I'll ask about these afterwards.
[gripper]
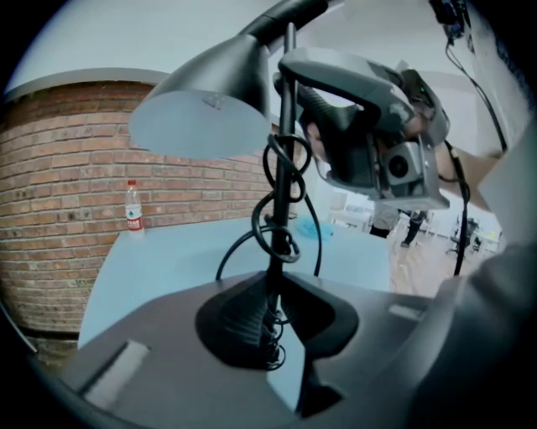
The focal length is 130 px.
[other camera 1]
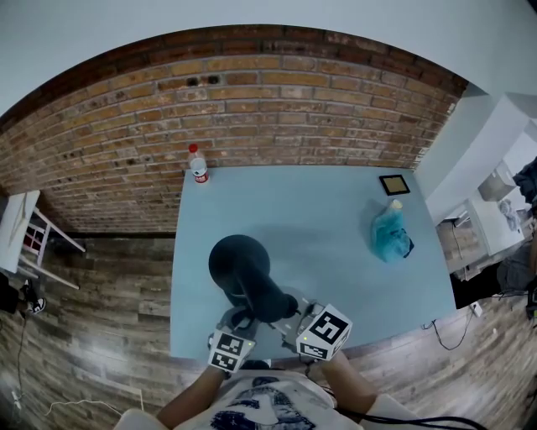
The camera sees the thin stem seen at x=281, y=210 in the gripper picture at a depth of 0.101 metres.
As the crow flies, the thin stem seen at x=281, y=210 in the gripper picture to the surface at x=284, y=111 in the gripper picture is 0.087 metres.
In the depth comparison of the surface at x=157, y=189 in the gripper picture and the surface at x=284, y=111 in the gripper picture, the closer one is the surface at x=284, y=111 in the gripper picture.
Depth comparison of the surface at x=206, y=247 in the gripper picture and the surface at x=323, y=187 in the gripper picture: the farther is the surface at x=323, y=187 in the gripper picture.
